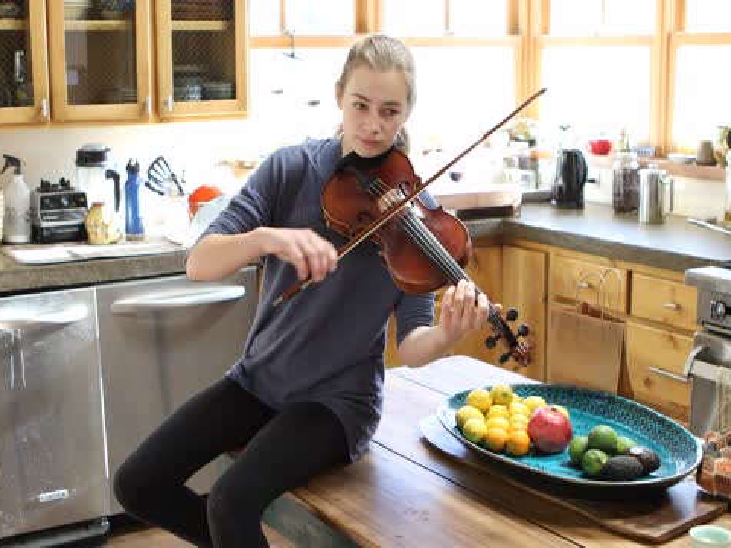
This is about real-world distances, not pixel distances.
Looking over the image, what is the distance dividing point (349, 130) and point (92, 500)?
1821 mm

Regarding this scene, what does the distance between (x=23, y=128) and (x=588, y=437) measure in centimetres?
232

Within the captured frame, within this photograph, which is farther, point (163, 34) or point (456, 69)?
point (456, 69)

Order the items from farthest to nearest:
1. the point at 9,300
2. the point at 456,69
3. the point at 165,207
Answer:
1. the point at 456,69
2. the point at 165,207
3. the point at 9,300

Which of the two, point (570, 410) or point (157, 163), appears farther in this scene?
point (157, 163)

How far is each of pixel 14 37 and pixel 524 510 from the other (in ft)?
8.02

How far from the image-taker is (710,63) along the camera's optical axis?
14.1ft

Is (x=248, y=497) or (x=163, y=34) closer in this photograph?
(x=248, y=497)

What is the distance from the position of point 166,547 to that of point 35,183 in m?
1.30

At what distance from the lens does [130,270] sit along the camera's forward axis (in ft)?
11.7

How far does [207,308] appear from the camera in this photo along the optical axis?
3704 mm

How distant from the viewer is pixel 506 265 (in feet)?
13.8

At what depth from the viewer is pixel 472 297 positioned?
6.87ft

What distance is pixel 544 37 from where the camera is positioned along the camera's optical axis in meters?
4.88

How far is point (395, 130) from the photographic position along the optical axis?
2322 mm

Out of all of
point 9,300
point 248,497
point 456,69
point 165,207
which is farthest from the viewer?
point 456,69

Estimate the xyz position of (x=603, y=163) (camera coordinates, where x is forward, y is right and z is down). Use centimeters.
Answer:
(457, 93, -43)

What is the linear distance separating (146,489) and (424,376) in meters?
0.69

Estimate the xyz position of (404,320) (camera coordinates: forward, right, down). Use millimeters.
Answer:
(2372, 79, 94)

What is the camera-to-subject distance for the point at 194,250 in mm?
2286

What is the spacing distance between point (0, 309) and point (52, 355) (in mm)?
207

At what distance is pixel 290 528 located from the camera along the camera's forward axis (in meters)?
2.12

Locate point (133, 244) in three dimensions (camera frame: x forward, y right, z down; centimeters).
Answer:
(378, -75, -10)
